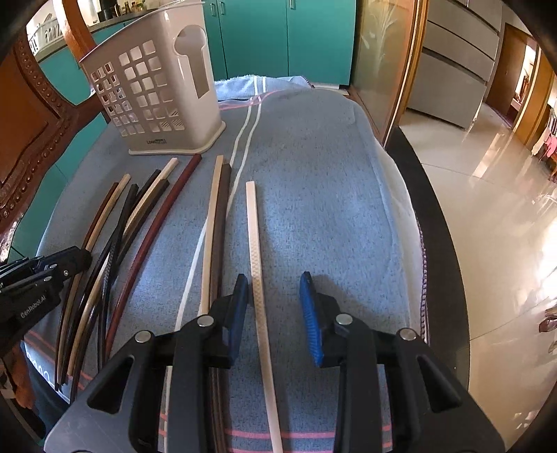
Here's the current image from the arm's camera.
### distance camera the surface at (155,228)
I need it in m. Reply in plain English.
The surface at (155,228) is at a depth of 0.152 metres.

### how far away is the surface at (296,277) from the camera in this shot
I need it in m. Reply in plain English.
The surface at (296,277) sits 0.126 metres from the camera.

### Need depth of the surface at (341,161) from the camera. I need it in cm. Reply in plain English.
The surface at (341,161) has a depth from the camera of 17.0 centimetres.

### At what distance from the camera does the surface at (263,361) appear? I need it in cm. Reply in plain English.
Measured from the camera, the surface at (263,361) is 10.1 centimetres away.

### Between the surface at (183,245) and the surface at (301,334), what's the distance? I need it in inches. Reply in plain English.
The actual distance between the surface at (183,245) and the surface at (301,334) is close to 4.0 inches.

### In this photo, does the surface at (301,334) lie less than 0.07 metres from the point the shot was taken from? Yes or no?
No.

